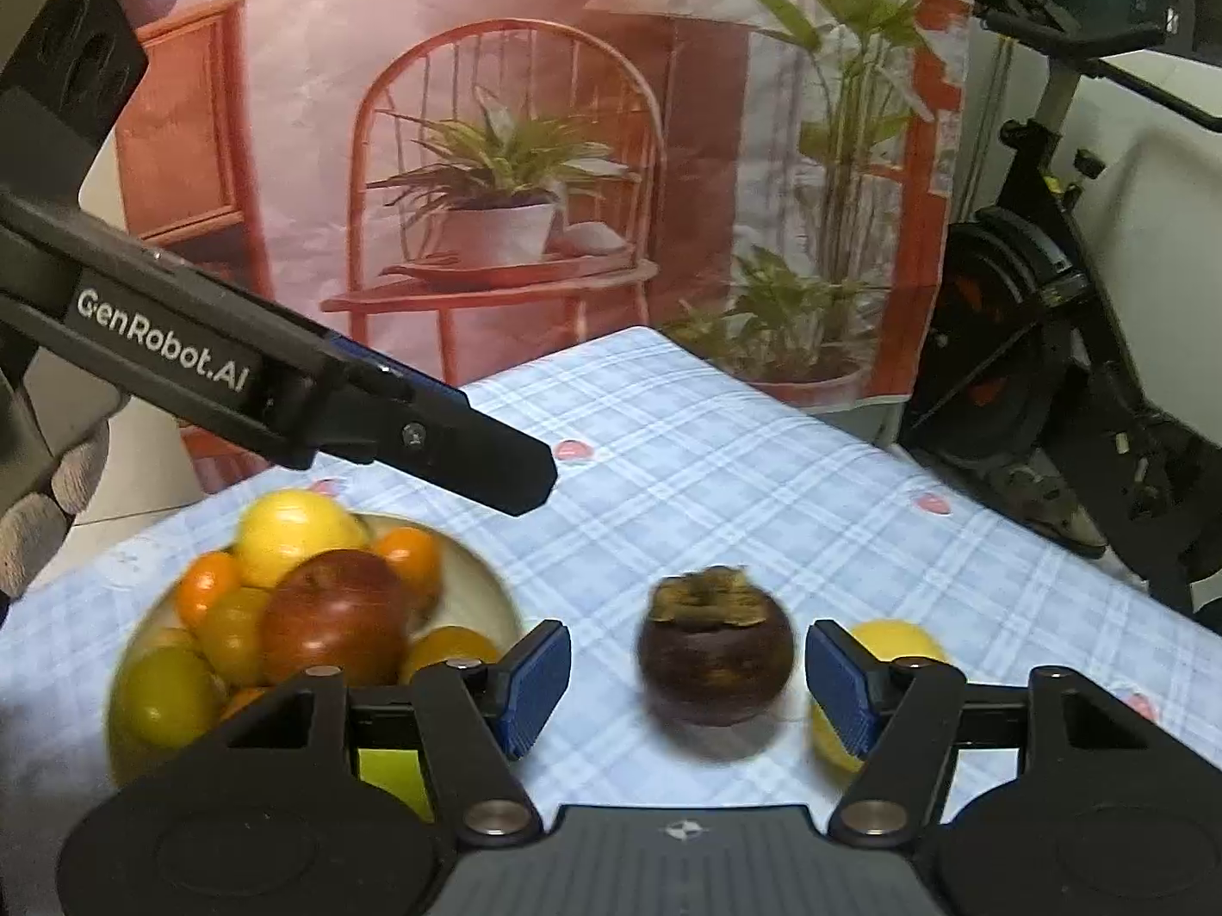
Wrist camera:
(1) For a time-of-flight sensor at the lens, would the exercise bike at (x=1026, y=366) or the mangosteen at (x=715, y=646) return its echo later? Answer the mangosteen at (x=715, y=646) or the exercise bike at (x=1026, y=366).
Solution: The exercise bike.
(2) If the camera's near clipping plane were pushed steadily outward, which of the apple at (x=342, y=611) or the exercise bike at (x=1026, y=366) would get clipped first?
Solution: The apple.
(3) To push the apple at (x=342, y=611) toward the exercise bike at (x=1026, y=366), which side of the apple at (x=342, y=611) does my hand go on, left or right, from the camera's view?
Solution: Left.
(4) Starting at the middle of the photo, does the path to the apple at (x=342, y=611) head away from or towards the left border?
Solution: Towards.
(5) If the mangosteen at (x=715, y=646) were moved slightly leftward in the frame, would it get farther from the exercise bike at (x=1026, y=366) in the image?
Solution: Yes.
